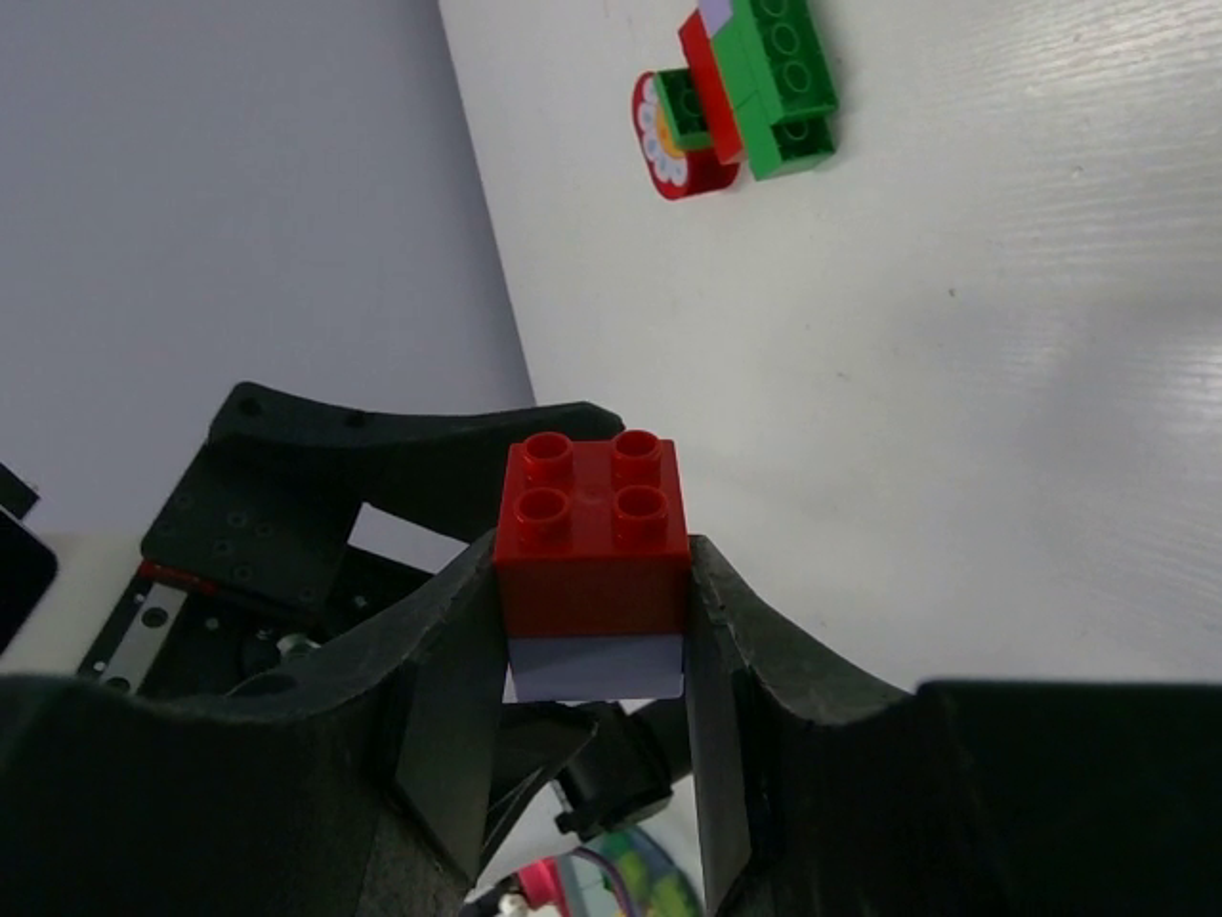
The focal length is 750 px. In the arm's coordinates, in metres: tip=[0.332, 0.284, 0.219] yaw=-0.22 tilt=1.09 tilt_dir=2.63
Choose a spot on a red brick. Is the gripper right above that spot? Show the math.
Red brick: pixel (594, 535)
Spot straight below the gripper: (1178, 334)
Offset right in the image ≈ 0.014 m, ignoring height (the point only appears left of the landing spot because of the viewpoint)
Offset up in the image ≈ 0.017 m, ignoring height (the point only appears below the landing spot because of the viewpoint)
Image right, in the arm's axes = (cos(yaw), sin(yaw)) = (cos(-0.22), sin(-0.22)) = (0.976, -0.218)
Image up, in the arm's axes = (-sin(yaw), cos(yaw)) = (0.218, 0.976)
Move = offset right × image right + offset up × image up = 0.014 × (0.976, -0.218) + 0.017 × (0.218, 0.976) = (0.017, 0.014) m
Goal = tip + move = (0.332, 0.284) + (0.017, 0.014) = (0.349, 0.298) m
Distance to move = √(0.017² + 0.014²) = 0.022 m
Lined up (within 0.02 m)? 0.022 ≥ 0.02, so no
